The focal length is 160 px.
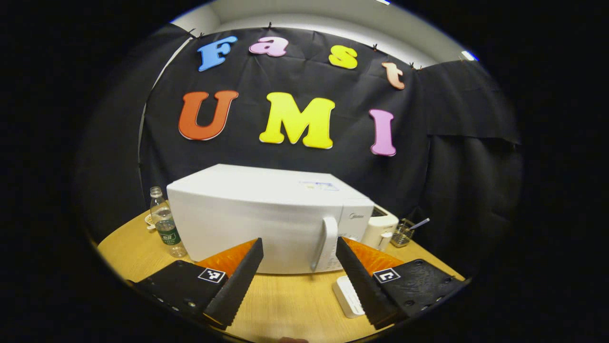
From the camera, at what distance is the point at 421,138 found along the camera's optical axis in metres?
0.739

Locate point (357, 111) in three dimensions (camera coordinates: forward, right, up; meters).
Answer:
(0.723, 0.296, 0.383)

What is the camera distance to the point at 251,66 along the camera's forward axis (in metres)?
0.588

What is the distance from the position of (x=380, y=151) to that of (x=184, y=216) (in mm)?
851

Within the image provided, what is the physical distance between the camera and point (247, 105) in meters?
0.622

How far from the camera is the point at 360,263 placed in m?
0.086

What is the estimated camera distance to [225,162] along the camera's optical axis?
0.646 metres

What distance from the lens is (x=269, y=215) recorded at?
23.1 centimetres

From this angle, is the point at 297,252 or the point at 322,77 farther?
the point at 322,77

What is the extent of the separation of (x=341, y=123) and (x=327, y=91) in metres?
0.210

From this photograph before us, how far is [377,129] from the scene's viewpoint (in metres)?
0.724

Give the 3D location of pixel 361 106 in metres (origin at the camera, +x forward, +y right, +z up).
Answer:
(0.720, 0.325, 0.416)

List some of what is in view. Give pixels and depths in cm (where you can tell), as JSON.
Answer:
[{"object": "white ridged rectangular dish", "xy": [348, 295]}, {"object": "water bottle", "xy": [166, 228]}, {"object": "wooden table", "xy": [285, 305]}, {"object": "utensil", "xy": [404, 233], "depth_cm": 40.4}, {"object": "white microwave", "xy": [266, 214], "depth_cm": 23.0}]

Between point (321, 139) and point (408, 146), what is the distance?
55.4 cm

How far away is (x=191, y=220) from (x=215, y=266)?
197mm

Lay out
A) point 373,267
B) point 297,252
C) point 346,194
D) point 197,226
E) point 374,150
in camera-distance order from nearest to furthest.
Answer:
1. point 373,267
2. point 197,226
3. point 297,252
4. point 346,194
5. point 374,150

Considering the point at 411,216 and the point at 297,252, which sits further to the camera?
the point at 411,216

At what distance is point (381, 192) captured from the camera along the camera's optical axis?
2.493 ft
